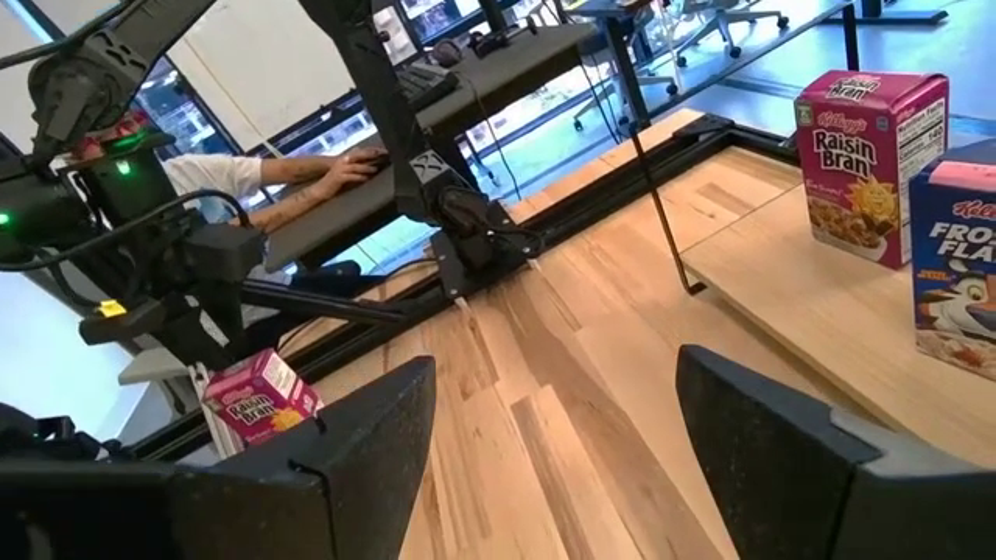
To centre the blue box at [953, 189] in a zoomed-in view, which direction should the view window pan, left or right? right
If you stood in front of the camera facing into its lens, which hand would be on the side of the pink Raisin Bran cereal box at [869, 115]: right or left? left
